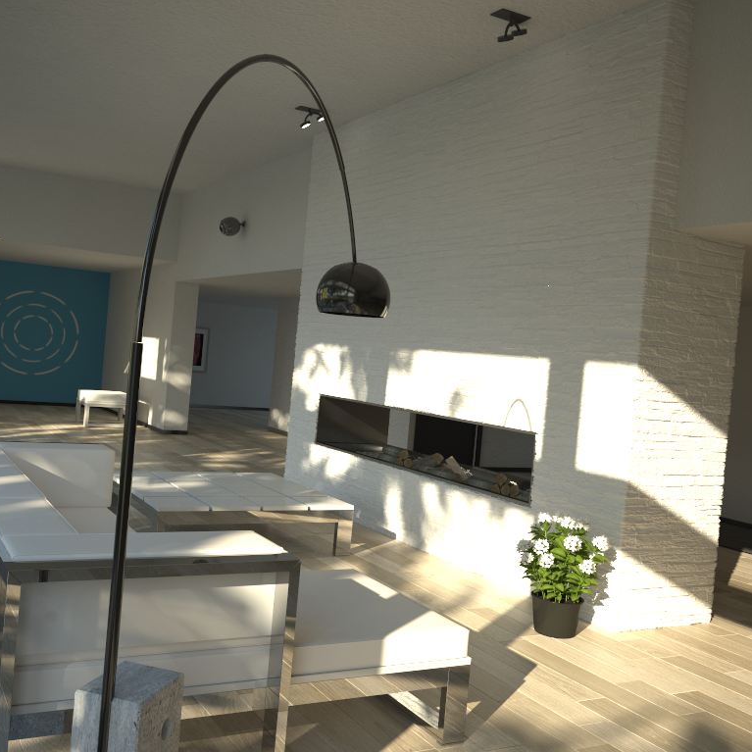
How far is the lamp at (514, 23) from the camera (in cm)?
456.3
